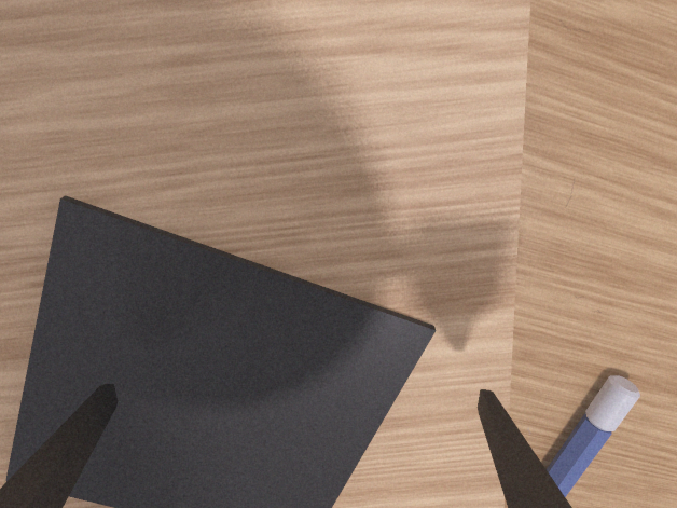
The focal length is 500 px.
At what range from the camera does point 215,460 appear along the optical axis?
0.150 metres

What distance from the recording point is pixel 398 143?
114mm

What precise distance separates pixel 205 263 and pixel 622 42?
10.6cm

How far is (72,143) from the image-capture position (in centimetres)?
11.2

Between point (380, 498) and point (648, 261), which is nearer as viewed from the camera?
point (648, 261)

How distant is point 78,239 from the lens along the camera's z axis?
0.391 ft

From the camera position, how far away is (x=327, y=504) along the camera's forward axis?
0.160m

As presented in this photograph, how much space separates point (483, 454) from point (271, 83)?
0.126 m

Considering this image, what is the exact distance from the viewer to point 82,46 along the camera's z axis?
4.08 inches

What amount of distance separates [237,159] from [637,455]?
152 millimetres

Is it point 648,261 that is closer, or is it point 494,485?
point 648,261

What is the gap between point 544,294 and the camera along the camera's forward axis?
13.2 centimetres

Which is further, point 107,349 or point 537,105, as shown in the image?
point 107,349

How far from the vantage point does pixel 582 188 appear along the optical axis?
0.120m

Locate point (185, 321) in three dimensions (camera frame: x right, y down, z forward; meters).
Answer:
(-0.040, 0.018, 0.130)

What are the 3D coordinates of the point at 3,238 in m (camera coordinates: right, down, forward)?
(-0.082, -0.004, 0.121)

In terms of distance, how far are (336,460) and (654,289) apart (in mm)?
101
